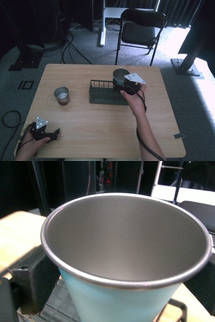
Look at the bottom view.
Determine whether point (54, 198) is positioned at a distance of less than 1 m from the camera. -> Nope
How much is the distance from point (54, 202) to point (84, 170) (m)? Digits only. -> 0.43
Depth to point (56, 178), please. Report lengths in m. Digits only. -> 1.25
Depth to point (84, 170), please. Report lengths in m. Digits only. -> 1.32
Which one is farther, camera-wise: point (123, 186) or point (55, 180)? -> point (123, 186)
